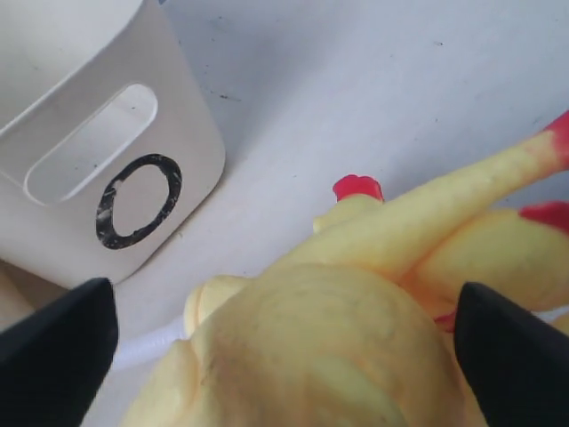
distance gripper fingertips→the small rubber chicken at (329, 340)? About 2.2 centimeters
